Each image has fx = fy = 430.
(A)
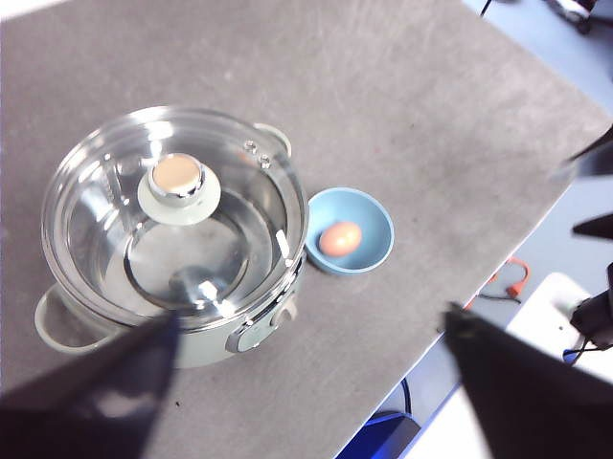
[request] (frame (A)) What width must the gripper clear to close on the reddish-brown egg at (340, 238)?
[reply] 5.3 centimeters
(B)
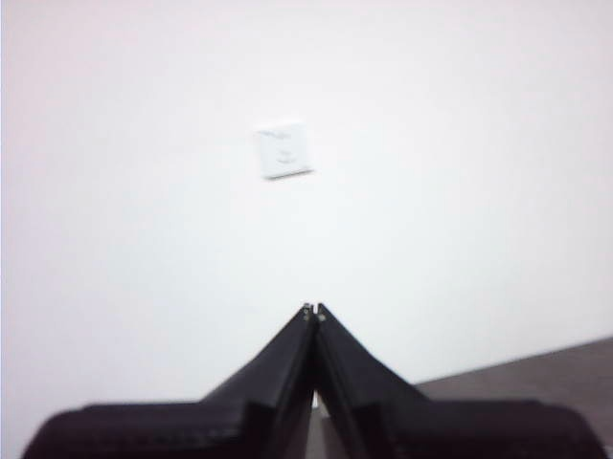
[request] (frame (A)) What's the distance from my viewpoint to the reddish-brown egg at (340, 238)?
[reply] 53.9 centimeters
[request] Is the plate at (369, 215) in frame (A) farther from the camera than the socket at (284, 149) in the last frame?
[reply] No
